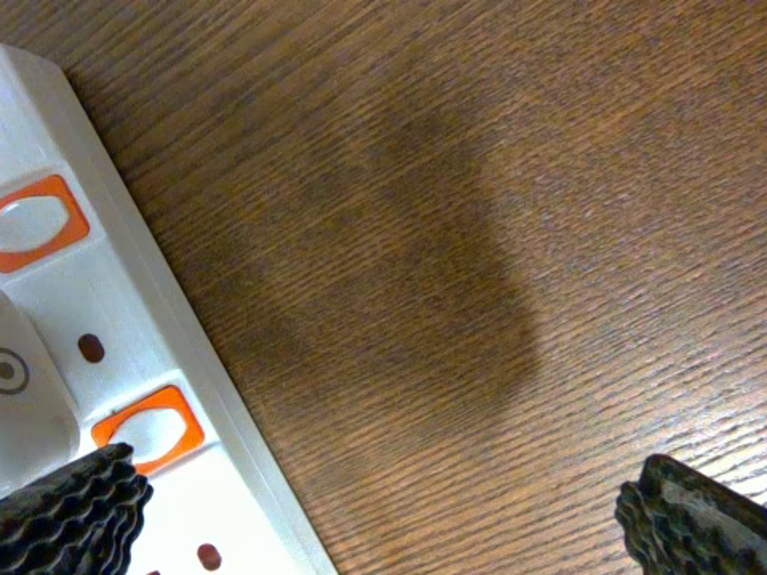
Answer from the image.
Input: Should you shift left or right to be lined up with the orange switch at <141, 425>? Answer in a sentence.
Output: Horizontally, the orange switch at <141, 425> is offset from the gripper to the left.
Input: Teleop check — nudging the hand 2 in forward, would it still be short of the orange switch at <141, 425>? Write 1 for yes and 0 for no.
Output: 0
